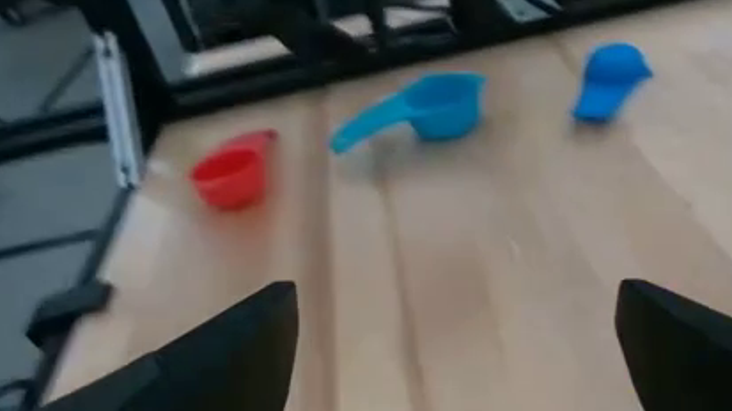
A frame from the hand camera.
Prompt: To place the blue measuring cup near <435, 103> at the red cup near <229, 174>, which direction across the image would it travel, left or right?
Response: Left

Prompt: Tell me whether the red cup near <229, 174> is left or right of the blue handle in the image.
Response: Left

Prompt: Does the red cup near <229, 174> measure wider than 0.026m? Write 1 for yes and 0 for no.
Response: 1

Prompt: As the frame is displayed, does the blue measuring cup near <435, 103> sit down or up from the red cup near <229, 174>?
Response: Up

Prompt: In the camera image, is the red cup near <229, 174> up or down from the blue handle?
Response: Down

